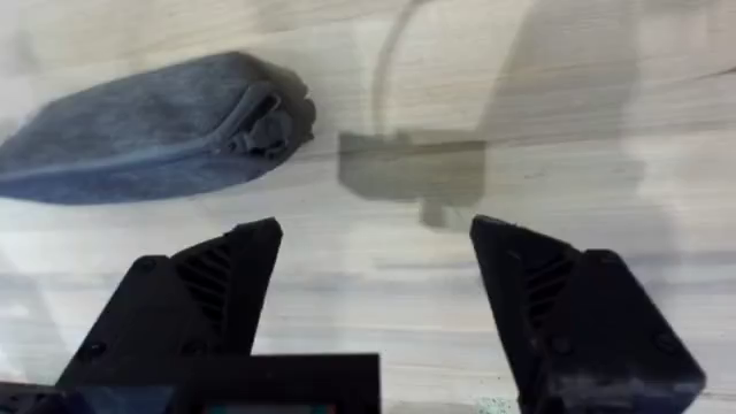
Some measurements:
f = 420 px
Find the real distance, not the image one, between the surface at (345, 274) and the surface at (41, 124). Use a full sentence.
Measured in 3D, the distance from the surface at (345, 274) to the surface at (41, 124) is 9.0 inches.
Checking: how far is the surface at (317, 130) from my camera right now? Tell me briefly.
The surface at (317, 130) is at a depth of 11.7 inches.
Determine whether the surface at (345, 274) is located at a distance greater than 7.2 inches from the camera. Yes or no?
yes
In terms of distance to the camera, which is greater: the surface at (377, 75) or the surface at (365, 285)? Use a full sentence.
Of the two, the surface at (377, 75) and the surface at (365, 285), the farther is the surface at (365, 285).
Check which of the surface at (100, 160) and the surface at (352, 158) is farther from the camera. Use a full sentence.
When the surface at (100, 160) and the surface at (352, 158) are compared by camera distance, the farther is the surface at (352, 158).
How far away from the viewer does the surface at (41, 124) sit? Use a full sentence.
The surface at (41, 124) appears at a camera distance of 10.6 inches.
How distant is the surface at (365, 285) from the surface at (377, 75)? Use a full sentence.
A string stretched from the surface at (377, 75) to the surface at (365, 285) would measure 6.4 inches.
